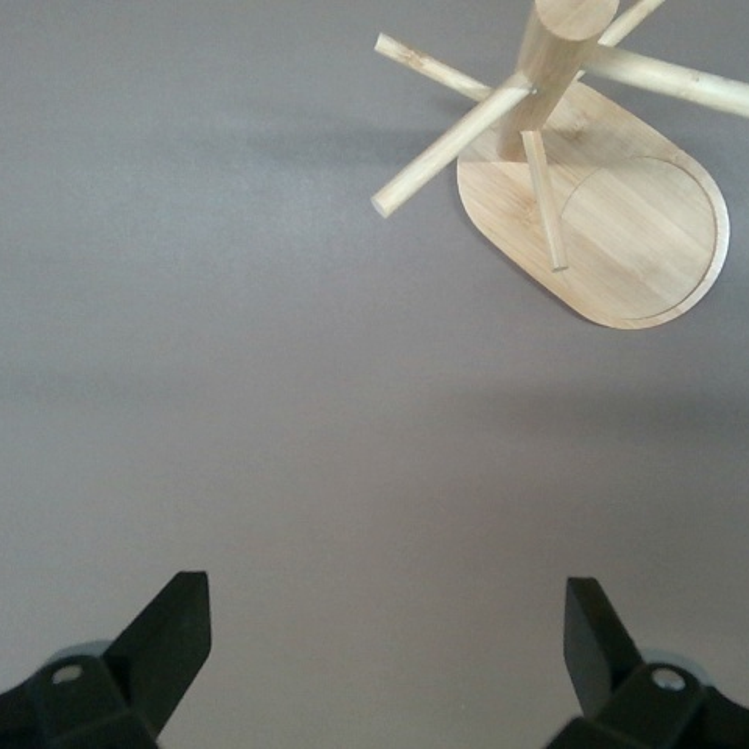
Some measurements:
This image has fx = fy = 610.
the light-wood mug tree at [579, 191] distance (gripper tips) (cm):
37.4
